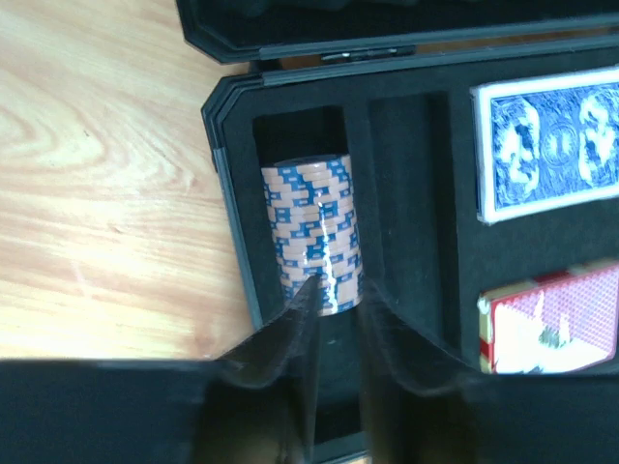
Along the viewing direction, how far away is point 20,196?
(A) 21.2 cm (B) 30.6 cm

(A)

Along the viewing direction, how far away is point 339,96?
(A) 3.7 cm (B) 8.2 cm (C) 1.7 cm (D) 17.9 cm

(D)

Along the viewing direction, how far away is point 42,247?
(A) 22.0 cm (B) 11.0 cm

(A)

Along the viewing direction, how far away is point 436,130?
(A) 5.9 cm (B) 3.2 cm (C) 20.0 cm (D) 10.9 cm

(C)

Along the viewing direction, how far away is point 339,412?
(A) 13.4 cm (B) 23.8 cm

(B)

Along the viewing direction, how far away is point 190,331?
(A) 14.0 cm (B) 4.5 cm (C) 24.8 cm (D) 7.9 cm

(C)

